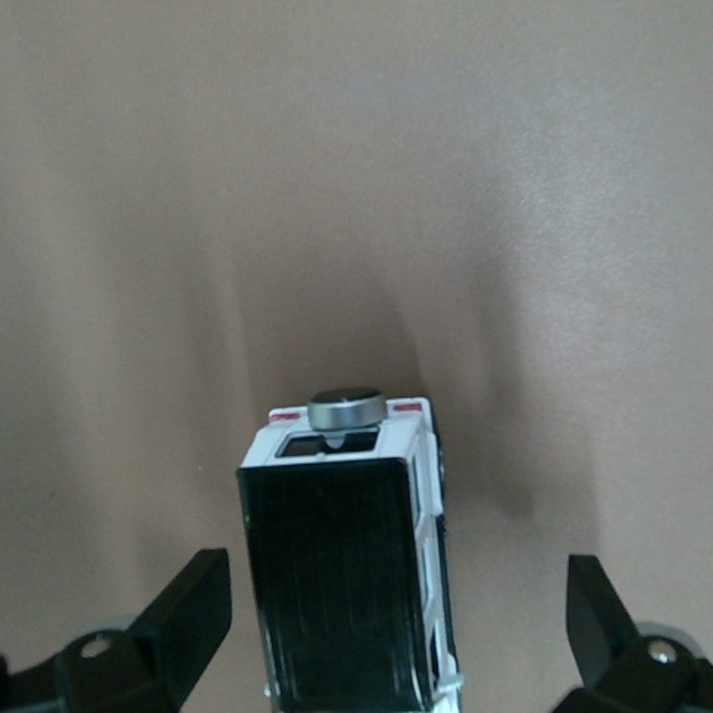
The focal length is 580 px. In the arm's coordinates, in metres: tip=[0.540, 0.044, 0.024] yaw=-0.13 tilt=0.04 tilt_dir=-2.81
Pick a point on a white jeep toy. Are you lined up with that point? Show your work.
White jeep toy: at (352, 580)
Going straight down, the gripper lands at: (404, 568)
Gap right in the image ≈ -0.009 m
Gap up in the image ≈ 0.011 m (measured in the arm's xy plane; from this camera angle, the point appears below the landing spot)
Image right, in the arm's axes = (cos(yaw), sin(yaw)) = (cos(-0.13), sin(-0.13)) = (0.992, -0.130)
Image up, in the arm's axes = (-sin(yaw), cos(yaw)) = (0.130, 0.992)
Move = gap right × image right + gap up × image up = -0.009 × (0.992, -0.130) + 0.011 × (0.130, 0.992) = (-0.007, 0.012) m
New position = tip + move = (0.540, 0.044) + (-0.007, 0.012) = (0.533, 0.056) m
Distance to move = √((-0.007)² + 0.012²) = 0.014 m
Lined up (within 0.02 m)? 0.014 < 0.02, so yes
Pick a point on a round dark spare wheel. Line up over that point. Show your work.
Round dark spare wheel: at (346, 406)
Going straight down, the gripper lands at: (404, 568)
Gap right in the image ≈ -0.013 m
Gap up in the image ≈ 0.050 m
Image right, in the arm's axes = (cos(yaw), sin(yaw)) = (cos(-0.13), sin(-0.13)) = (0.992, -0.130)
Image up, in the arm's axes = (-sin(yaw), cos(yaw)) = (0.130, 0.992)
Move = gap right × image right + gap up × image up = -0.013 × (0.992, -0.130) + 0.050 × (0.130, 0.992) = (-0.006, 0.051) m
New position = tip + move = (0.540, 0.044) + (-0.006, 0.051) = (0.534, 0.095) m
Distance to move = √((-0.006)² + 0.051²) = 0.051 m
Lined up before the move (within 0.02 m)? 0.051 ≥ 0.02, so no
